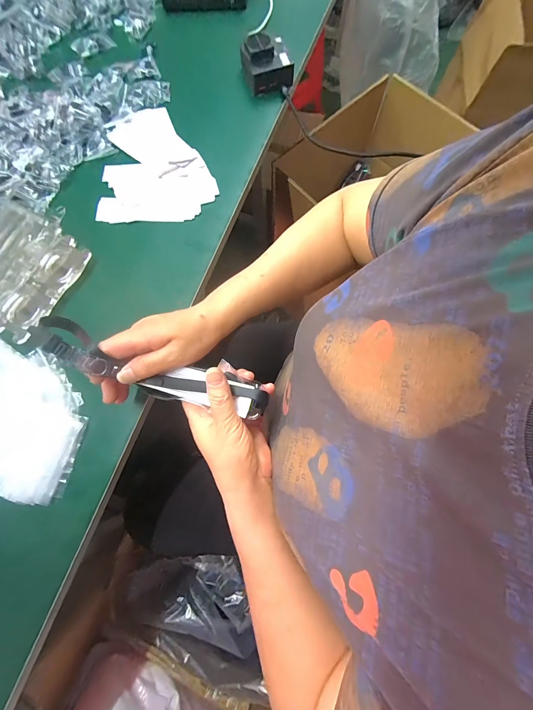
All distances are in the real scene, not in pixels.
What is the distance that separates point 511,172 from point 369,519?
21.7cm

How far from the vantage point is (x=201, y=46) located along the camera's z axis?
20.36 inches

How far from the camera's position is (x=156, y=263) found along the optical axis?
0.467m

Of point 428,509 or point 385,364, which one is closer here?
point 428,509

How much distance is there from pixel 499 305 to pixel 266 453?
0.240 metres

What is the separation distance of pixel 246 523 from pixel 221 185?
1.516 ft

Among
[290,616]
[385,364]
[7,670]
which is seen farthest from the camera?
[7,670]

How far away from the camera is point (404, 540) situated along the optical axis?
0.158 m

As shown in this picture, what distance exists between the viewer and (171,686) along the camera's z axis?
0.604 m

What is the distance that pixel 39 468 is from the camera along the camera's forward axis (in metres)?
0.348

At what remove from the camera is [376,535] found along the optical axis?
17.5 centimetres

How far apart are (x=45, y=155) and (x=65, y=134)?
1.85 inches

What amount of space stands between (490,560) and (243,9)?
0.867 meters

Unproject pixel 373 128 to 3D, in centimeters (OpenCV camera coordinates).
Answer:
(30.2, -64.2, 82.2)

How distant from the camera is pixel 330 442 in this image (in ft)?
0.745

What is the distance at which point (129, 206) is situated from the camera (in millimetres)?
449

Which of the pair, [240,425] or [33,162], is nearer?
[240,425]

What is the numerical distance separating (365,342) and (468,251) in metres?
0.082

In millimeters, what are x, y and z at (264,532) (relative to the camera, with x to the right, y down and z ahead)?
(-2, 167, 275)

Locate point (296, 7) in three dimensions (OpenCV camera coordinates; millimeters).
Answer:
(73, -856, 715)

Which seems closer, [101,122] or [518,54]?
[101,122]

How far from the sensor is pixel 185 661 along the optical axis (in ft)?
1.974

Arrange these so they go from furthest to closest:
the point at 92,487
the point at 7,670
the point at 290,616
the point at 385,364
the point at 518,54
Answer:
the point at 518,54 > the point at 92,487 > the point at 7,670 > the point at 290,616 > the point at 385,364
